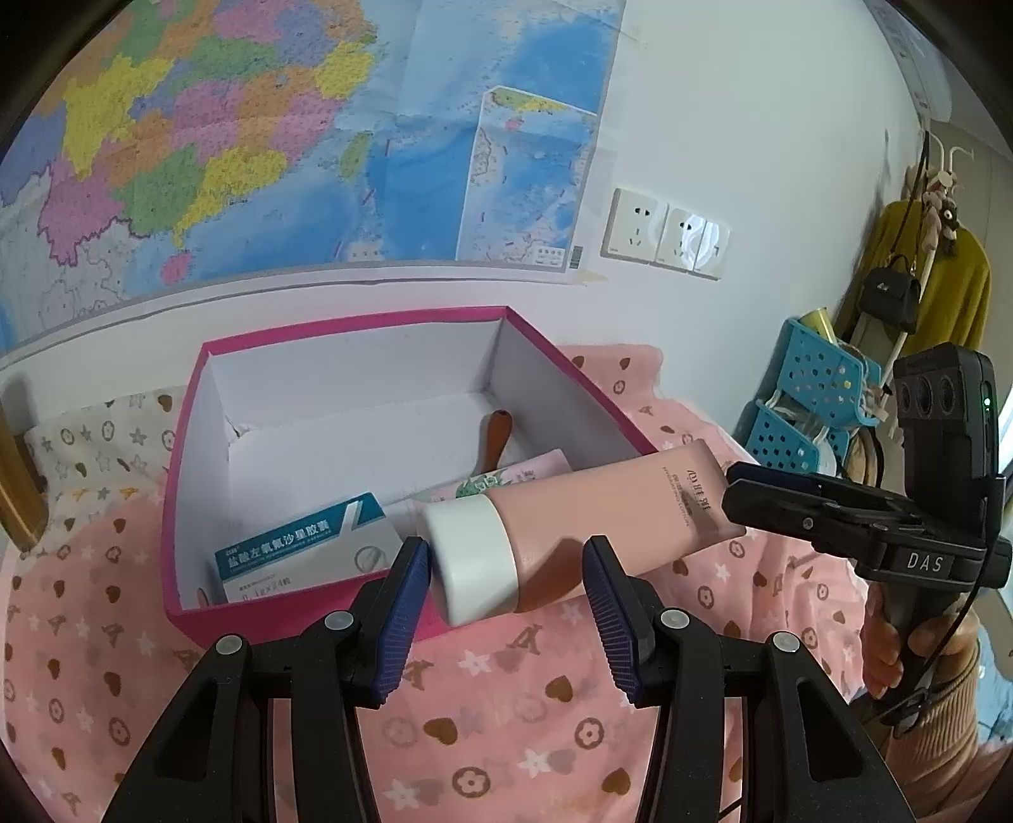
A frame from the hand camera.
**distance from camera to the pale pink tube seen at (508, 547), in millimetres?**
Roughly 116 millimetres.

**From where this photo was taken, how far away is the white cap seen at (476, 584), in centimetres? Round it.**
It's 11 centimetres away.

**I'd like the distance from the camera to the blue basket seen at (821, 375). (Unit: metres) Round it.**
About 0.63 metres.

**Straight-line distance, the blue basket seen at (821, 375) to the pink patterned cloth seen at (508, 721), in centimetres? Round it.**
Straight line: 86 centimetres.

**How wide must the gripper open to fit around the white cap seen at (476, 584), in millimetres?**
I'd put it at 24 millimetres.

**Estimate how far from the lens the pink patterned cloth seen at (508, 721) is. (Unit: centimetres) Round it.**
That's 19 centimetres.

